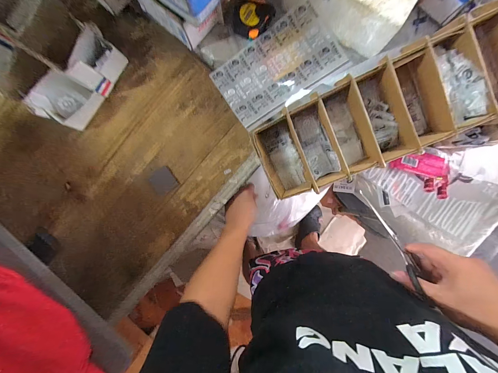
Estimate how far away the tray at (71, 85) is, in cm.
49.4
